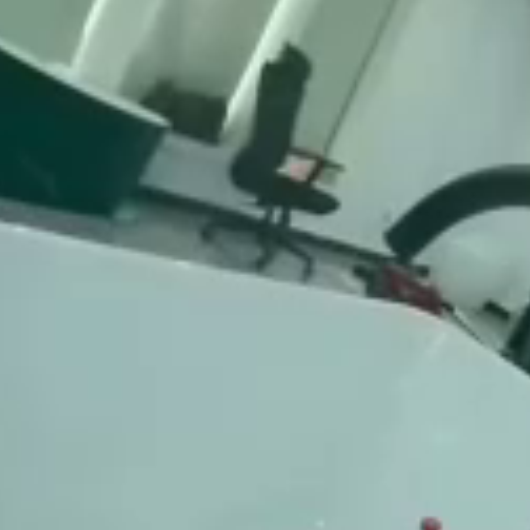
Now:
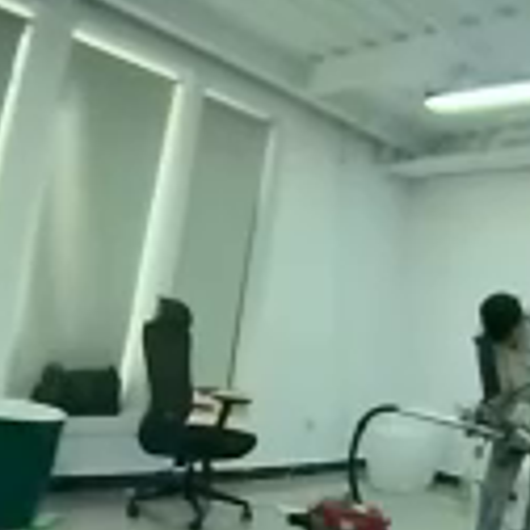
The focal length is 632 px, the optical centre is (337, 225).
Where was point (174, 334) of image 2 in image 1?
[289, 82]
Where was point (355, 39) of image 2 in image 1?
out of view
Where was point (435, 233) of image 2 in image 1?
out of view
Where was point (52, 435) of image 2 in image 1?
[151, 140]
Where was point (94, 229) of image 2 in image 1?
out of view
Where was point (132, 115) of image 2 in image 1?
out of view
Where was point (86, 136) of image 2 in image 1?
out of view
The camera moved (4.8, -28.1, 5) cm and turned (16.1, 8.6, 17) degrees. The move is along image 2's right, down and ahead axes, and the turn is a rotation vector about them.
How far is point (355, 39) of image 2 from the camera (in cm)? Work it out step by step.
Match in image 1: out of view, so can't triangulate
Depth by eye ≈ 454.8 cm
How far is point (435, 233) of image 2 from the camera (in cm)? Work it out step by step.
Match in image 1: out of view, so can't triangulate
Depth by eye ≈ 592.7 cm
